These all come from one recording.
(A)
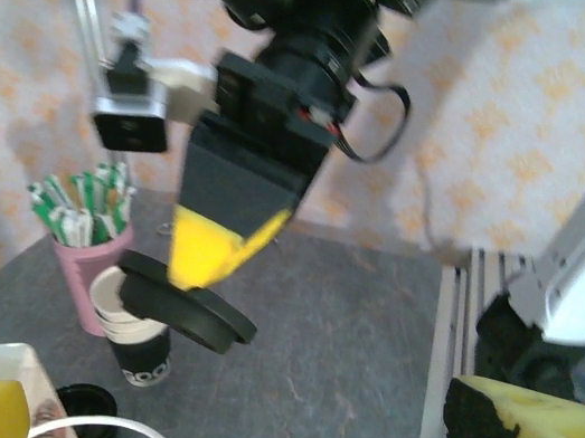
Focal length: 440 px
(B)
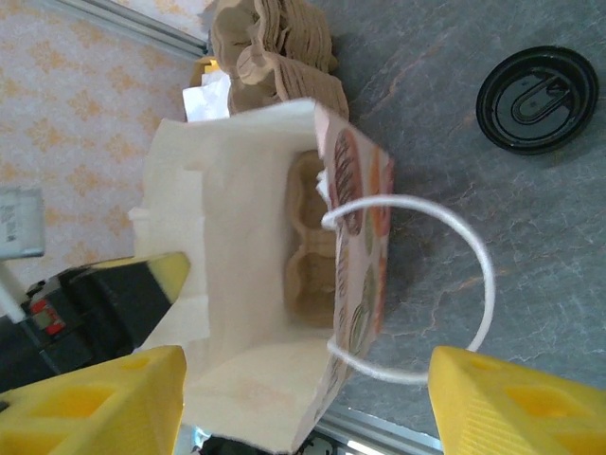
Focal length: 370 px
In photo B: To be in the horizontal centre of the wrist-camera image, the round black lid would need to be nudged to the left.
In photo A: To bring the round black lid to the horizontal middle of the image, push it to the right.
